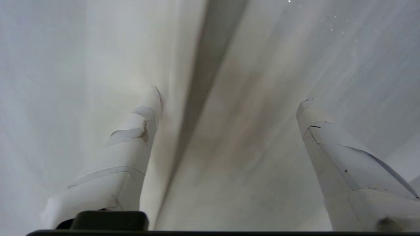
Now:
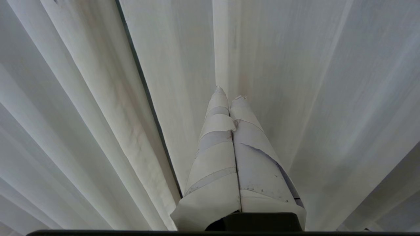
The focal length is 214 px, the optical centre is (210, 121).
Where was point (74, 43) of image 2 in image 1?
out of view
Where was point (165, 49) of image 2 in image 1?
out of view
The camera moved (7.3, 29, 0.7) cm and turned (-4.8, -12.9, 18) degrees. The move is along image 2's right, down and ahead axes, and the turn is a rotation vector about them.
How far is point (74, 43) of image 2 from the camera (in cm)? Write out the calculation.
Same point in image 1: out of view, so can't triangulate
Depth ≈ 27.7 cm
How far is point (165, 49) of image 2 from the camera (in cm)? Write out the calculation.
Same point in image 1: out of view, so can't triangulate
Depth ≈ 30.4 cm
